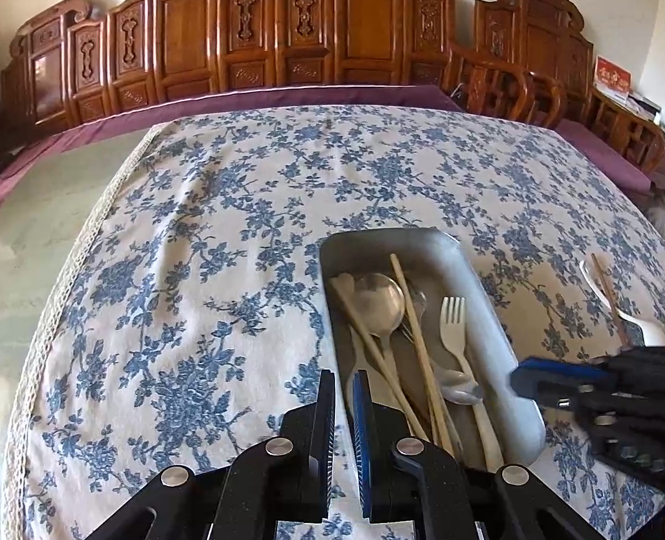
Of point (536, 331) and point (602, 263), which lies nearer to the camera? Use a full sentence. Out of point (536, 331) and point (602, 263), closest to the camera is point (536, 331).
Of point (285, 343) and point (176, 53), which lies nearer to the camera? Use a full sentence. Out of point (285, 343) and point (176, 53), closest to the camera is point (285, 343).
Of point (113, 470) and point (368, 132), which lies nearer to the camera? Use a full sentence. Out of point (113, 470) and point (368, 132), closest to the camera is point (113, 470).
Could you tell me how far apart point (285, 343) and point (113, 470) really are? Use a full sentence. Between point (285, 343) and point (113, 470), the distance is 17.7 centimeters.
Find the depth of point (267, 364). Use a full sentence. In this image, the depth of point (267, 364) is roughly 25.2 centimeters.
